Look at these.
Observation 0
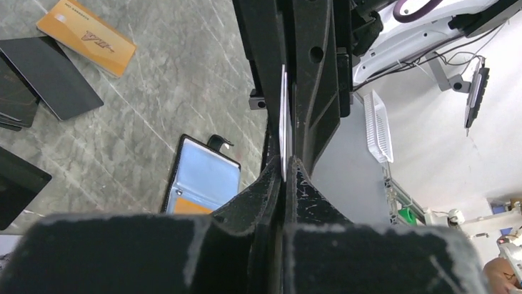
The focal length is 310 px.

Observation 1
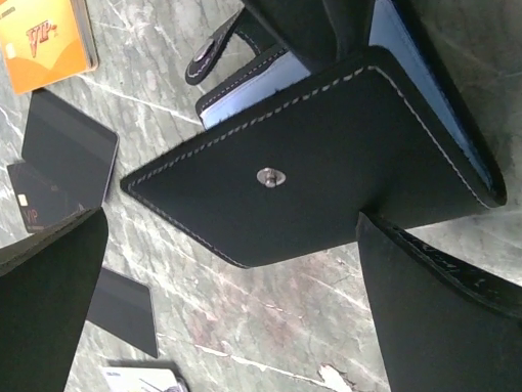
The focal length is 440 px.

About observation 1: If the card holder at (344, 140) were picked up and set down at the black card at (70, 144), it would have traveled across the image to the left.
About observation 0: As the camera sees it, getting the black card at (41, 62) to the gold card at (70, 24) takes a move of 2 mm right, 49 mm up and 35 mm forward.
